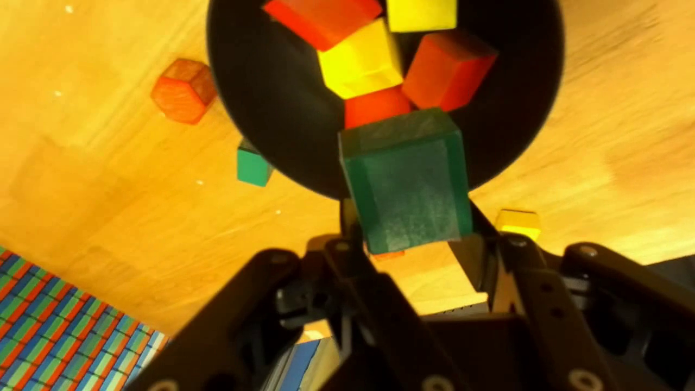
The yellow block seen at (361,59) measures 4.2 cm across.
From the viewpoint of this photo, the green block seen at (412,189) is 13.5 cm away.
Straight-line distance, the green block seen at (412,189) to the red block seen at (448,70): 10.0 cm.
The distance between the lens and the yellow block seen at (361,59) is 21.3 cm.
